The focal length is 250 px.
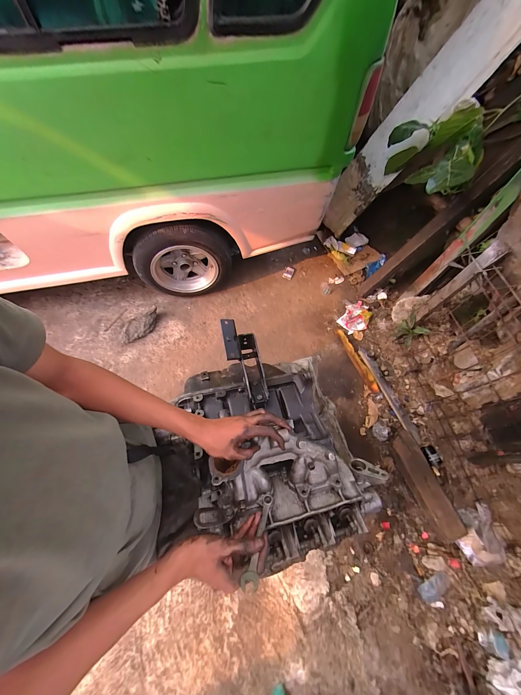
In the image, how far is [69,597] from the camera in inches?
10.20

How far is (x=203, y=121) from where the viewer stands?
82.4 cm

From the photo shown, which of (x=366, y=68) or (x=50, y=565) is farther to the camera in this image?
(x=366, y=68)

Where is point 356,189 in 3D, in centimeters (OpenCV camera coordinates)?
(59.8, -98.7, 153.3)

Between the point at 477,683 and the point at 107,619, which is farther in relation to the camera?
the point at 477,683

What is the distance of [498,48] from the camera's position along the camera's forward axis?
1072 millimetres

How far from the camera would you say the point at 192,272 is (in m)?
1.476

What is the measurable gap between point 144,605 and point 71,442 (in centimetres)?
24.0

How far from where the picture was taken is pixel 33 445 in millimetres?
225

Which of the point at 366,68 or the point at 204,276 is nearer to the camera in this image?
the point at 366,68

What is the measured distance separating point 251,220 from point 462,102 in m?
1.123

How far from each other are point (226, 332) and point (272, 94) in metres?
0.807

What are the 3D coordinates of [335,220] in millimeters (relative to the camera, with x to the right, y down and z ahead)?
(513, -868, 1681)

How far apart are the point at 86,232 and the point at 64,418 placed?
1171mm

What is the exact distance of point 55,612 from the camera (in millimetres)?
252

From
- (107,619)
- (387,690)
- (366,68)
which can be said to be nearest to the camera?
(107,619)

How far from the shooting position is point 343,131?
93.6 centimetres

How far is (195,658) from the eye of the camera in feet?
3.097

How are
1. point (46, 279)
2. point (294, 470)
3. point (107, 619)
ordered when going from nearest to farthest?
point (107, 619) < point (294, 470) < point (46, 279)

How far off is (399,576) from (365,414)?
67.0 centimetres

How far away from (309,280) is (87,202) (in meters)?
1.247

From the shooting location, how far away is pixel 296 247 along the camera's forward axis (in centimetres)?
173.5

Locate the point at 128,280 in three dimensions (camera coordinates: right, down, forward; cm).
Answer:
(-81.0, -41.4, 151.1)
